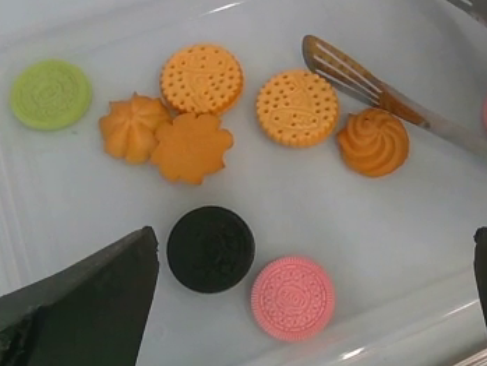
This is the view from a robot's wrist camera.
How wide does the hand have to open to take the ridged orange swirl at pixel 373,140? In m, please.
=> About 0.039 meters.
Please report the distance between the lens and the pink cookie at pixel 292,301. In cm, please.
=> About 28.6 centimeters.
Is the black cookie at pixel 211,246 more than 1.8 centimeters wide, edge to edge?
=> Yes.
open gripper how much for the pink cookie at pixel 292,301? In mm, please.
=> About 43 millimeters.
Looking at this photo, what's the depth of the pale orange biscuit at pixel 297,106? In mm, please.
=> About 316 millimeters.
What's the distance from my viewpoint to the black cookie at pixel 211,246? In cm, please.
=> About 28.7 centimeters.
